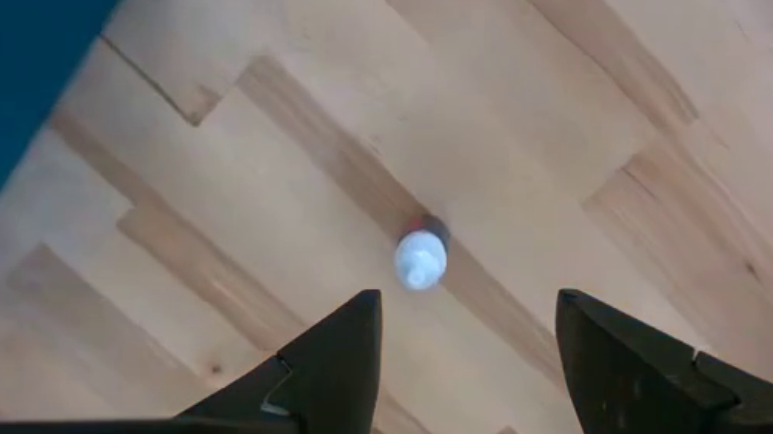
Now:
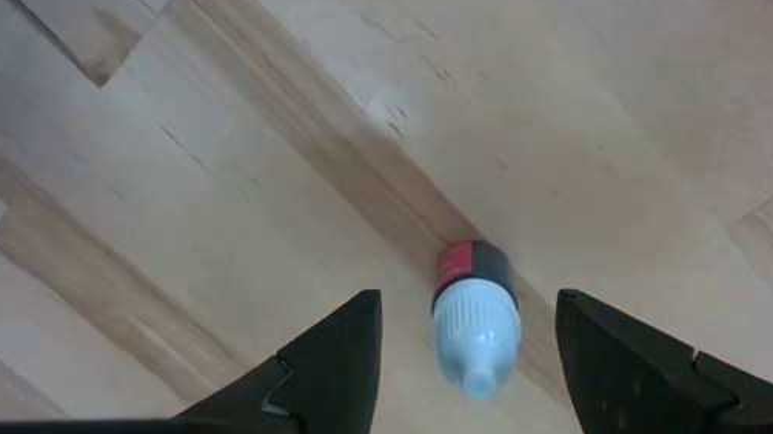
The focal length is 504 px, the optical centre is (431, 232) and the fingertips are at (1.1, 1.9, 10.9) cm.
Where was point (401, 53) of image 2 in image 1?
[376, 104]
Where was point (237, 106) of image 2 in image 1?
[280, 138]
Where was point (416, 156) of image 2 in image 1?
[387, 164]
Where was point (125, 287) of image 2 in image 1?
[205, 254]
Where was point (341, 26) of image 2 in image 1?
[341, 90]
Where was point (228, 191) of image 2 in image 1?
[274, 190]
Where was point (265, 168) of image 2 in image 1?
[298, 175]
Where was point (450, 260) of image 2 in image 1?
[408, 226]
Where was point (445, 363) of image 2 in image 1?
[397, 273]
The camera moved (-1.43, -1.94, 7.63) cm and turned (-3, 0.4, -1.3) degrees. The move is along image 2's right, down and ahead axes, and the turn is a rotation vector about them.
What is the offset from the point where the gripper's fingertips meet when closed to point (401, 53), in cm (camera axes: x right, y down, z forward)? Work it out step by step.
In image 1: (376, 104)
Lens distortion: small
Corrected for the turn = (376, 104) rotated by (3, -0.4, 1.3) degrees = (375, 74)
Shift in x = 375 - 401 = -26 px
Pixels from centre = 375 - 431 = -56 px
Depth = (focal length · move right - pixels from centre · move ahead) / shift = (504 · (-1.43) - (-56) · 7.63) / (-26) = (-720.72 - (-427.28)) / (-26) = -293.44 / (-26) = 11.3 cm
Right of the camera = (x - centre x) · depth / focal length = (401 - 431) · 11.3 / 504 = -0.7 cm
Down from the camera = (y - centre y) · depth / focal length = (53 - 232) · 11.3 / 504 = -4.0 cm
From the fingertips = (right, down, depth) - fingertips = (-0.7, -4.0, 11.3) - (1.1, 1.9, 10.9) = (-1.8, -5.9, 0.4) cm
Is that point where the fingertips would close? no
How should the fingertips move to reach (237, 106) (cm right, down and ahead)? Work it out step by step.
In image 1: (280, 138)
Lens distortion: small
Corrected for the turn = (280, 138) rotated by (3, -0.4, 1.3) degrees = (277, 107)
Shift in x = 277 - 237 = 40 px
Pixels from centre = 277 - 431 = -154 px
Depth = (focal length · move right - pixels from centre · move ahead) / shift = (504 · (-1.43) - (-154) · 7.63) / 40 = (-720.72 - (-1175.02)) / 40 = 454.3 / 40 = 11.4 cm
Right of the camera = (x - centre x) · depth / focal length = (237 - 431) · 11.4 / 504 = -4.4 cm
Down from the camera = (y - centre y) · depth / focal length = (106 - 232) · 11.4 / 504 = -2.9 cm
From the fingertips = (right, down, depth) - fingertips = (-4.4, -2.9, 11.4) - (1.1, 1.9, 10.9) = (-5.5, -4.8, 0.5) cm
Is that point where the fingertips would close? no
